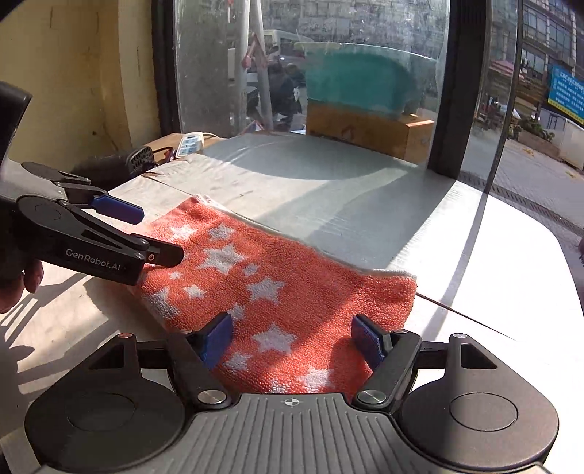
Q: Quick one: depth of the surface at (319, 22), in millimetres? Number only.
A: 403
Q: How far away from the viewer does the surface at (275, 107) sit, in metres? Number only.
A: 0.595
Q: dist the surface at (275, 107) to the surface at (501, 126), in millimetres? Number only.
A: 499
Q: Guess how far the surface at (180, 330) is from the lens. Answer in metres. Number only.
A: 0.155
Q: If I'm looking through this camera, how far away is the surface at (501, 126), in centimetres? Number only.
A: 32.5
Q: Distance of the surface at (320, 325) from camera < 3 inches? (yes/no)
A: no
